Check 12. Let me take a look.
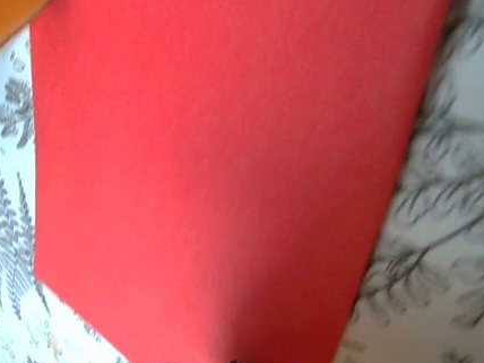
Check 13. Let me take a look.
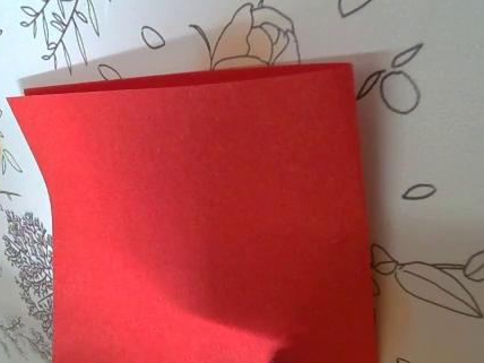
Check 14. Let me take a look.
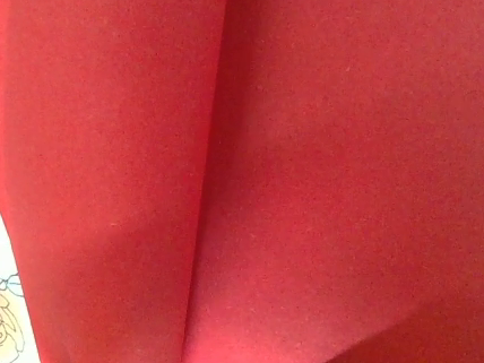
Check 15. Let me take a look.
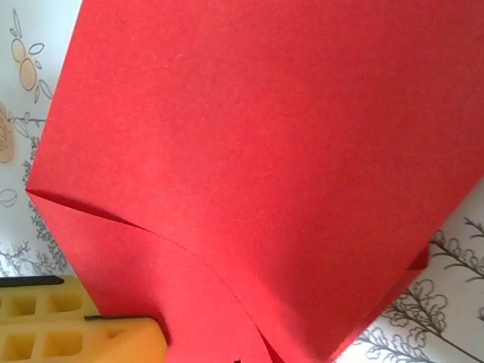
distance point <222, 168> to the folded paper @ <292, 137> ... 1.8 cm
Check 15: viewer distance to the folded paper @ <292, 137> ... 9.4 cm
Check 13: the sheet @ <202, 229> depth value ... 8.7 cm
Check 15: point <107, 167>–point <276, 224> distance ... 3.9 cm
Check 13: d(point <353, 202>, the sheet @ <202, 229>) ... 3.2 cm
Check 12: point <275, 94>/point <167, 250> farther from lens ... Point <167, 250>
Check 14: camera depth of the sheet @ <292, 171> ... 6.5 cm
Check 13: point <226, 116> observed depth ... 7.7 cm
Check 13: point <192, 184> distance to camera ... 8.5 cm
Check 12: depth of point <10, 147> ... 13.9 cm
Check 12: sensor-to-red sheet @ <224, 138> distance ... 7.7 cm
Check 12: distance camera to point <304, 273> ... 7.5 cm
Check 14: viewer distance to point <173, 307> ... 7.7 cm
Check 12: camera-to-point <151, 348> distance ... 11.6 cm
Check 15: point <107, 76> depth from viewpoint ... 8.8 cm
